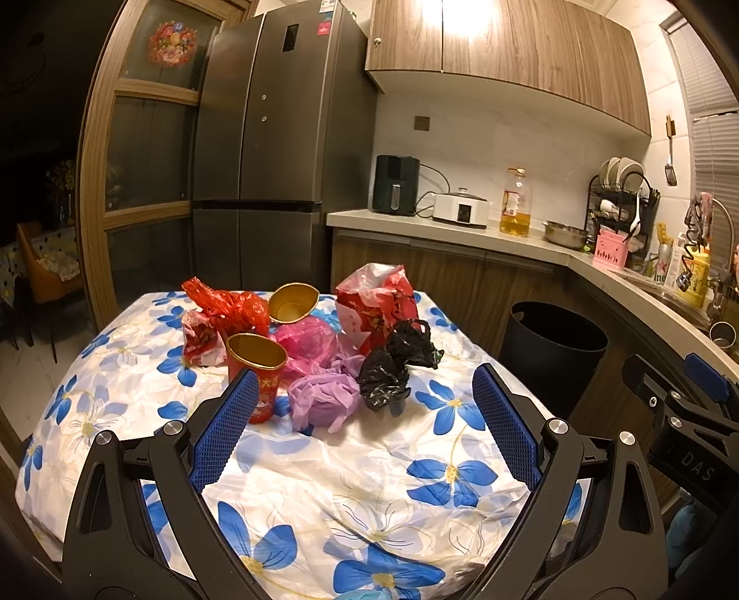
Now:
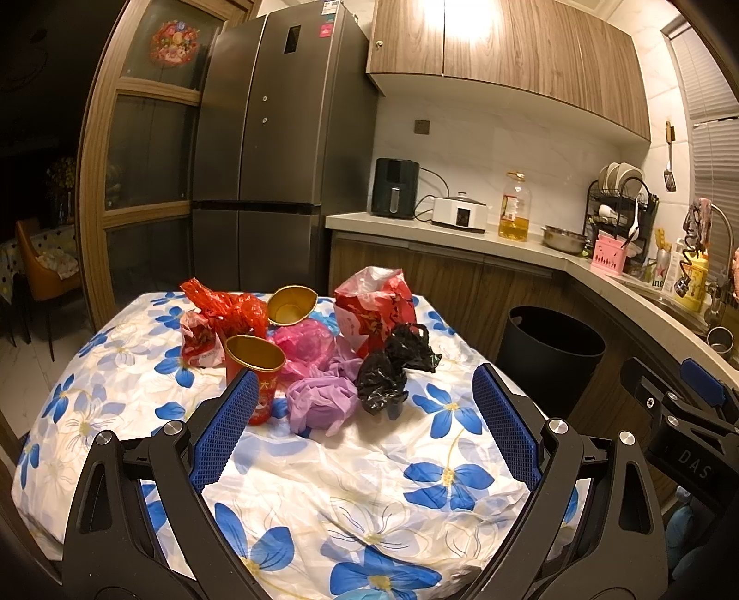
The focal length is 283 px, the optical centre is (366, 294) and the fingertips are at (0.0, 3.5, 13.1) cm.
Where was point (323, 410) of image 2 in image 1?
[325, 407]
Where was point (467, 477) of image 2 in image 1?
[471, 473]
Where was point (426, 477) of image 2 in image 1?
[429, 474]
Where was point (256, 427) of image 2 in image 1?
[258, 426]
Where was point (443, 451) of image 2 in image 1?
[446, 448]
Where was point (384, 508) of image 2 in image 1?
[387, 505]
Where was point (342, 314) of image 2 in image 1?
[344, 311]
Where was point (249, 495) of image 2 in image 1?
[252, 494]
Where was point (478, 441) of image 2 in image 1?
[481, 437]
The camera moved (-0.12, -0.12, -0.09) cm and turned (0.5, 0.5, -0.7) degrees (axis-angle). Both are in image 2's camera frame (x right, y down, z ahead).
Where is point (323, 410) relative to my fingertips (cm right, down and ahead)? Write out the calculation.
Same point in image 1: (325, 407)
Lens distortion: small
Without the rotation = (325, 407) rotated by (-0.5, -0.5, 0.7) degrees = (321, 409)
Parallax in x = 321 − 323 = -2 px, too small to triangulate
Estimated depth ≈ 27.4 cm
Right of the camera ≈ -4.5 cm
Down from the camera ≈ 12.1 cm
From the fingertips = (right, down, depth) − fingertips = (-4.5, 12.1, 27.4) − (0.0, 3.5, 13.1) = (-4.5, 8.6, 14.3) cm
Would closing now pinch that exact spot? no
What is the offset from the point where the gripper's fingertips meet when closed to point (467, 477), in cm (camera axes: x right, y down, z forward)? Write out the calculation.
Same point in image 1: (471, 473)
Lens distortion: too large to triangulate
Estimated depth ≈ 25.1 cm
Right of the camera ≈ 11.3 cm
Down from the camera ≈ 20.4 cm
From the fingertips = (right, down, depth) − fingertips = (11.3, 20.4, 25.1) − (0.0, 3.5, 13.1) = (11.3, 16.9, 12.0) cm
Would closing now pinch that exact spot? no
